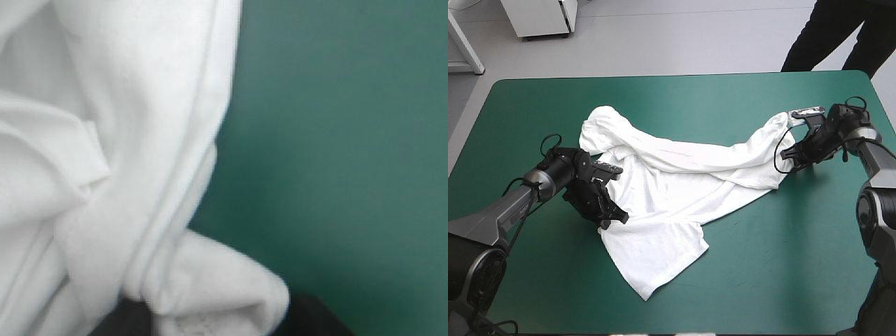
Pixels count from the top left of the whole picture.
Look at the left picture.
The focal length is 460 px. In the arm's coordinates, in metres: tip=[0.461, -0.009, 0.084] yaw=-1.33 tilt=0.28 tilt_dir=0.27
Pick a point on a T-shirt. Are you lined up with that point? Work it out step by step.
T-shirt: at (217, 312)
Where the gripper would land: (221, 326)
Gap right in the image ≈ -0.002 m
Gap up in the image ≈ 0.006 m
Image right, in the arm's axes = (cos(yaw), sin(yaw)) = (cos(-1.33), sin(-1.33)) = (0.238, -0.971)
Image up, in the arm's axes = (-sin(yaw), cos(yaw)) = (0.971, 0.238)
Move = gap right · image right + gap up · image up = -0.002 · (0.238, -0.971) + 0.006 · (0.971, 0.238) = (0.005, 0.003) m
Goal = tip + move = (0.461, -0.009) + (0.005, 0.003) = (0.466, -0.006) m
Length of the move = √(0.005² + 0.003²) = 0.006 m
Lined up (within 0.02 m)? 0.006 < 0.02, so yes
